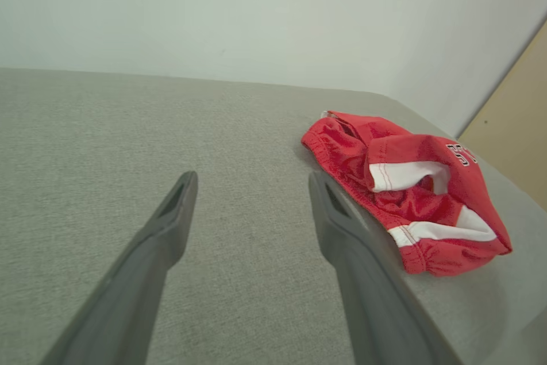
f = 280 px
Input: Set the gripper width for the garment near (399, 206): how wide is it? Round it.
Output: 4 inches
Input: need distance the garment near (399, 206) to the tan panel near (543, 153)
Round it.
Output: 50 inches
Input: What length does the garment near (399, 206) have? Round it.
Output: 7 inches
Input: Check which of the tan panel near (543, 153) and the garment near (399, 206) is farther from the camera.
Output: the tan panel
